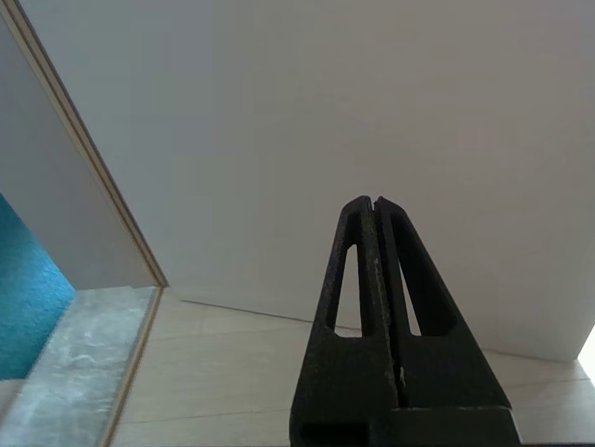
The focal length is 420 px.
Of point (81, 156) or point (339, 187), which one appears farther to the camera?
point (81, 156)

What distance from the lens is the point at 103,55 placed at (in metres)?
0.67

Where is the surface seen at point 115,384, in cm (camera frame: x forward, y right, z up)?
(90.8, -38.1, -34.1)

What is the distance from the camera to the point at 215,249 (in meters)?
0.90

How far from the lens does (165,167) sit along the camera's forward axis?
788 mm

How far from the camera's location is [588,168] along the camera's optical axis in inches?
20.81

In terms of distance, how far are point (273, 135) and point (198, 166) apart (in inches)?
6.81

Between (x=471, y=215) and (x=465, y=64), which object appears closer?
(x=465, y=64)

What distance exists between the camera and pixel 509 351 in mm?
816

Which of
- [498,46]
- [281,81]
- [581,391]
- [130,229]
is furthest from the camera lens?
[130,229]

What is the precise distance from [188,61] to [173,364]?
644mm

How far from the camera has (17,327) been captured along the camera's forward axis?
43.21 inches

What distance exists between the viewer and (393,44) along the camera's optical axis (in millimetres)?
513

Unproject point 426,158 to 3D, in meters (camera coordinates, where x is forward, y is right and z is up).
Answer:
(0.599, 0.190, 0.096)

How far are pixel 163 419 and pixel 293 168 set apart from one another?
0.57 m

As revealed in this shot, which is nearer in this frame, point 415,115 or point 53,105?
point 415,115

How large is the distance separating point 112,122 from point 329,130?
39.5 centimetres

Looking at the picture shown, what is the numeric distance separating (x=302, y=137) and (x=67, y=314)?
802 millimetres

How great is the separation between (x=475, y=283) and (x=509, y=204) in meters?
0.18

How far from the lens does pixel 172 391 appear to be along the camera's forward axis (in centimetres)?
89.6

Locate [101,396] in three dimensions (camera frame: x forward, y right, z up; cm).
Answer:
(89.2, -40.3, -35.9)

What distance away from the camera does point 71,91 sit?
0.74 meters

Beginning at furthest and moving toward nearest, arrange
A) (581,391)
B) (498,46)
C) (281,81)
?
1. (581,391)
2. (281,81)
3. (498,46)
